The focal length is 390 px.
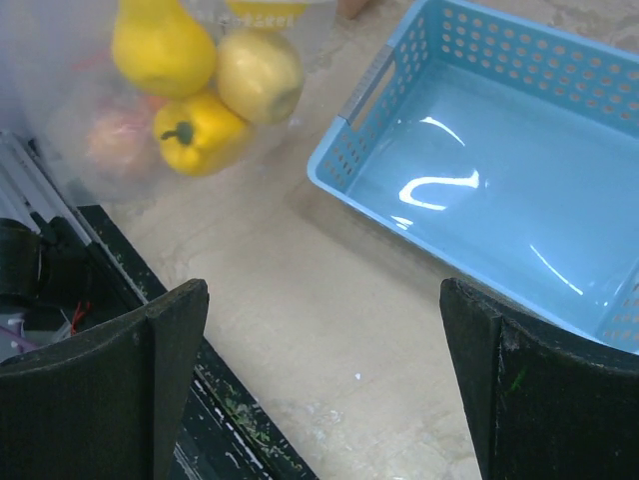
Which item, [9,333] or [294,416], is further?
[9,333]

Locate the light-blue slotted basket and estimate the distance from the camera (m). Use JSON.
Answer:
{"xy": [479, 191], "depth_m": 0.386}

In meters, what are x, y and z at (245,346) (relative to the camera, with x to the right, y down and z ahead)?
(-0.087, 0.109, 0.422)

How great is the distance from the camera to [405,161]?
0.41 metres

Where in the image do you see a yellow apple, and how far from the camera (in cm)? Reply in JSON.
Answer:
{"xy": [260, 76], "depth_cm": 30.1}

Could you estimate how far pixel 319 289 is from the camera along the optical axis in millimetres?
413

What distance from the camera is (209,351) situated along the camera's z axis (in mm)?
435

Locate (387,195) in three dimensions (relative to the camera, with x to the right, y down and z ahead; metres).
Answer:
(0.065, -0.052, 0.411)

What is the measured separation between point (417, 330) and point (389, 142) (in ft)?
0.65

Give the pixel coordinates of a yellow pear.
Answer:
[162, 46]

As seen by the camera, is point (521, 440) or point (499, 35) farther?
point (499, 35)

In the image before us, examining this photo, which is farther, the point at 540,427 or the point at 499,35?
the point at 499,35

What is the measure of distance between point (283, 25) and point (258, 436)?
14.88 inches

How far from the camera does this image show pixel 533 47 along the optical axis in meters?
0.34

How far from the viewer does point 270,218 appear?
1.463 ft

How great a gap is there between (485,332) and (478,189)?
0.31 meters

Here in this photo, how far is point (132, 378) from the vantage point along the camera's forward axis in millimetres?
92

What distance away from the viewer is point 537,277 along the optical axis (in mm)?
356

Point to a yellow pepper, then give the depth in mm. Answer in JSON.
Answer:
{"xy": [200, 132], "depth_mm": 315}

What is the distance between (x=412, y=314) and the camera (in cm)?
38.2

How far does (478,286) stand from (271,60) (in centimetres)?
26.6
